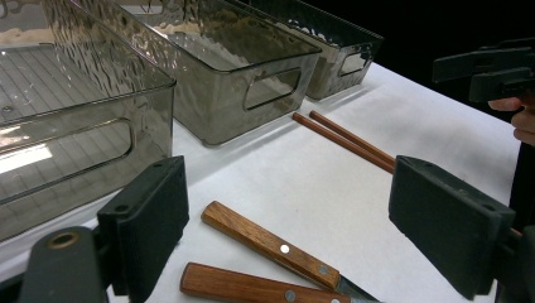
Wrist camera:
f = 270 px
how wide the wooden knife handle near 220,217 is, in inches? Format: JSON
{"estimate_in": 0.6}
